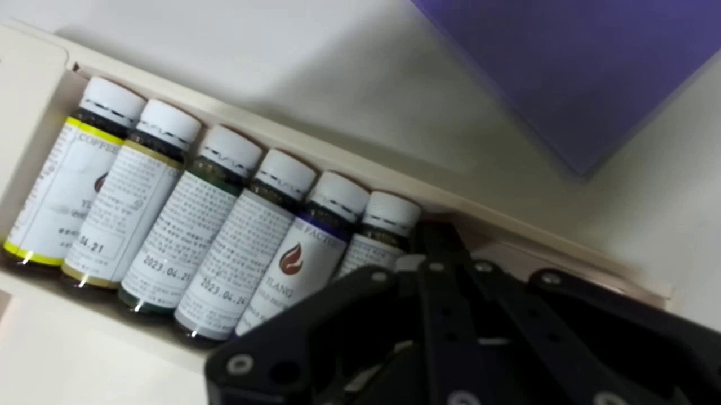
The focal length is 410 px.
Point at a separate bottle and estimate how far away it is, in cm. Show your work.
Position in the image: (146, 169)
Edge pixels: (80, 296), (178, 109)
Size in pixels = sqrt((178 - 80)**2 + (296 - 109)**2) = 211 px
True size ~ 7.9 cm
Depth = focal length * true size / size in pixels = 410 * 7.9 / 211 = 15.4 cm
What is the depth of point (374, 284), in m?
0.116
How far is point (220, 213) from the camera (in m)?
0.159
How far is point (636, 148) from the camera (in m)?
0.182
